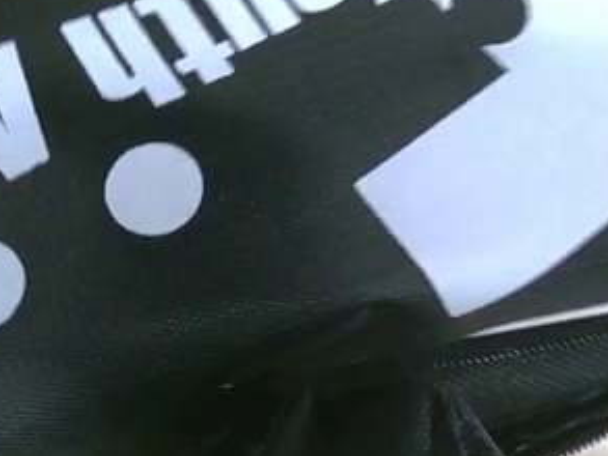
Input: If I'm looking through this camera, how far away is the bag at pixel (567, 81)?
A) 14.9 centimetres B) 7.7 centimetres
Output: A) 14.9 centimetres
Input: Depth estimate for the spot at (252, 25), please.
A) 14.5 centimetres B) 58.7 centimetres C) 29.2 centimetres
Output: A) 14.5 centimetres
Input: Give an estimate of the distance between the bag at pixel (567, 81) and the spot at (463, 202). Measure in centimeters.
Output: 3.1 centimetres
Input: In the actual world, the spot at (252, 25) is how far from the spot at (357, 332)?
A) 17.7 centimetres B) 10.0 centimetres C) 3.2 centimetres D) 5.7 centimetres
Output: D) 5.7 centimetres
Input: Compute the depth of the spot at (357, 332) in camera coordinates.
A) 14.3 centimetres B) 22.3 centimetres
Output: A) 14.3 centimetres
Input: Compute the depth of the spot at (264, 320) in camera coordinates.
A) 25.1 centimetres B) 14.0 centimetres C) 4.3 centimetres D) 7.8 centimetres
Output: B) 14.0 centimetres
